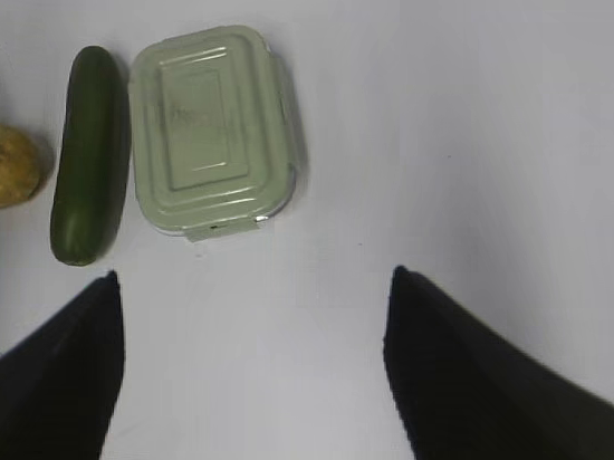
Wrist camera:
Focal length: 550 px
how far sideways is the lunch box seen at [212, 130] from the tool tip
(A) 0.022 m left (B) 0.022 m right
A
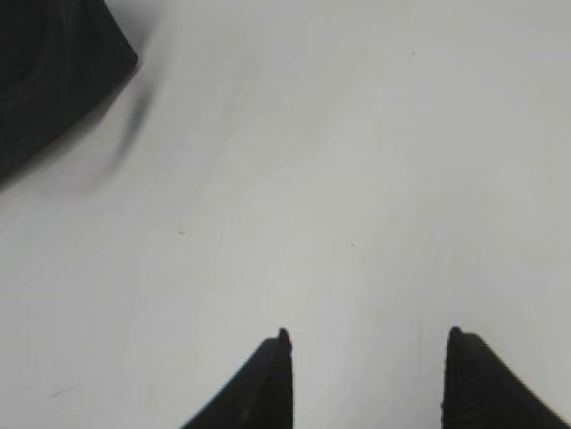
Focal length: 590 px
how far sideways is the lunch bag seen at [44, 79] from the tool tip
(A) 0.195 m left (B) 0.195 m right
A
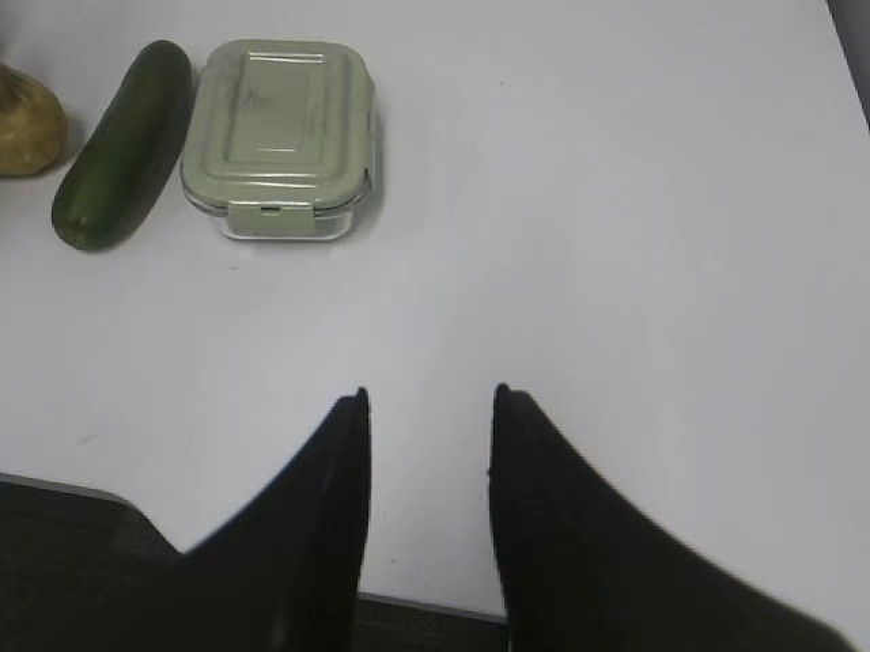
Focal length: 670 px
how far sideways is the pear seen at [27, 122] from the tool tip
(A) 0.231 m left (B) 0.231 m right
A
